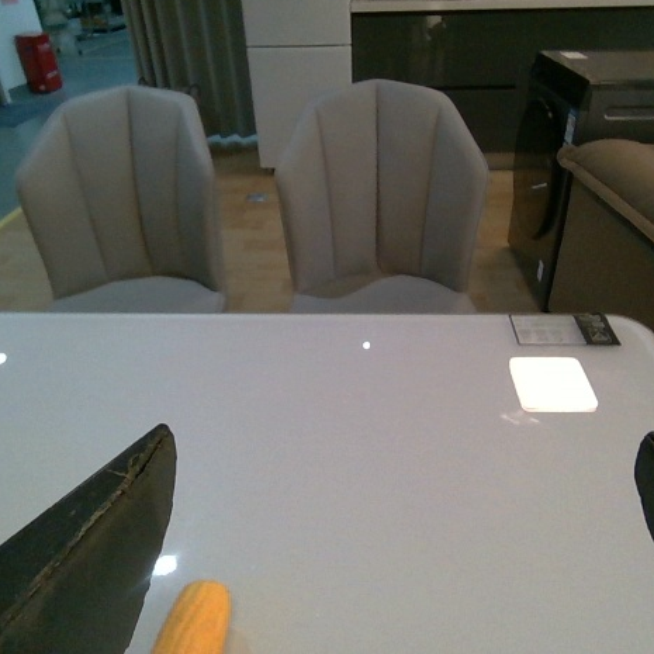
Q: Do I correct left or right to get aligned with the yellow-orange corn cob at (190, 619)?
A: It's left for the yellow-orange corn cob at (190, 619).
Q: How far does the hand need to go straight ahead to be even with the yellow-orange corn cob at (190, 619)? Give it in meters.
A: Still 0.152 meters.
